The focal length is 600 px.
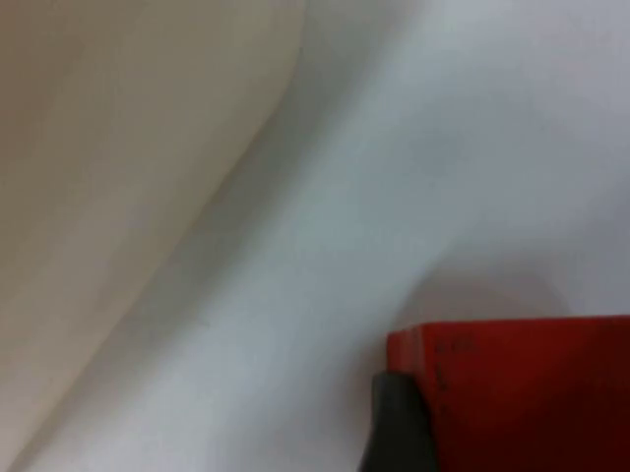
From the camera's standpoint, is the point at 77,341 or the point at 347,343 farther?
the point at 347,343

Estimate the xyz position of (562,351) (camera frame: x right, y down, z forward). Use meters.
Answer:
(0.043, 0.017, 0.104)

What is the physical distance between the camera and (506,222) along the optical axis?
0.159m

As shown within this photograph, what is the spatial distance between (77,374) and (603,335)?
0.113 meters

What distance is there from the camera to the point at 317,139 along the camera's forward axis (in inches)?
6.40

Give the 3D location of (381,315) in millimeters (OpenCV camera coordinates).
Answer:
(17, 16, 154)

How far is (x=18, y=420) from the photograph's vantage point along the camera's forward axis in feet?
0.403

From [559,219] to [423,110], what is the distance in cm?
4.6

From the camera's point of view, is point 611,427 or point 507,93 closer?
point 611,427

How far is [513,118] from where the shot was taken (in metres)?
0.165

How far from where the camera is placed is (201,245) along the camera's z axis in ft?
0.513

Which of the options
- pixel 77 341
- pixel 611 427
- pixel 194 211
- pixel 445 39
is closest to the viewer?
pixel 611 427

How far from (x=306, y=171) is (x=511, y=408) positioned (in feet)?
0.276

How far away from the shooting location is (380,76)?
0.546 feet

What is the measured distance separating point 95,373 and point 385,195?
0.284 feet

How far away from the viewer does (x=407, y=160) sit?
0.162 m

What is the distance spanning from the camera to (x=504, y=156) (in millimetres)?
163

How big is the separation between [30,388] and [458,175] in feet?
0.373

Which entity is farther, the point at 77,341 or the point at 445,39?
the point at 445,39

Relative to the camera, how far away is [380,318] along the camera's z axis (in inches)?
6.04

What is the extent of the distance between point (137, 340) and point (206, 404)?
24 mm

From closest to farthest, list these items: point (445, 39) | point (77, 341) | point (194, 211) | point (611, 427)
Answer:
1. point (611, 427)
2. point (77, 341)
3. point (194, 211)
4. point (445, 39)

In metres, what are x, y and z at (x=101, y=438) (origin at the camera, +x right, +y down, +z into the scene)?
(-0.051, 0.045, 0.146)
